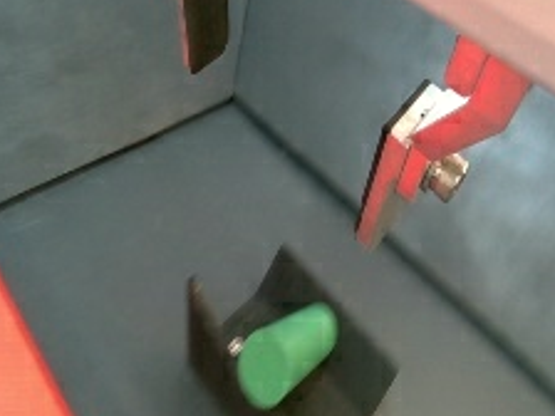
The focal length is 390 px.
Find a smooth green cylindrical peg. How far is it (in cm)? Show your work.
Pixel: (281, 352)
Endpoints: (263, 327), (307, 374)
Span in the image = √((307 - 263)² + (374 - 327)²) = 64 px
True span ≈ 3.9 cm
Depth = focal length · true span / span in the image = 390 · 3.9 / 64 = 23.8 cm
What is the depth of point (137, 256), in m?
0.359
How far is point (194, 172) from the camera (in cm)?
43.9
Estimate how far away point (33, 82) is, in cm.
38.4
